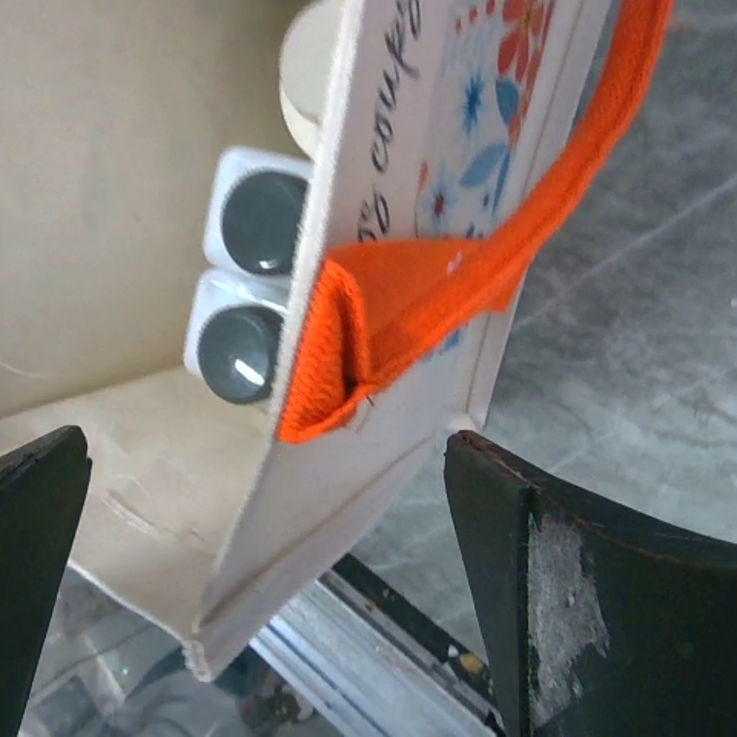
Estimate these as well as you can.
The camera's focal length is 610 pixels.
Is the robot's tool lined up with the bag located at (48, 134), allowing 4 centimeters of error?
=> no
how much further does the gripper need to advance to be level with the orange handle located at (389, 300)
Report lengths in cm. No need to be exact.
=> ~1 centimeter
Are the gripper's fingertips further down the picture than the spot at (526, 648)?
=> no
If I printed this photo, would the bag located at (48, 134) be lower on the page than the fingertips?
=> no
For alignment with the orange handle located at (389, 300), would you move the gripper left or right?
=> right
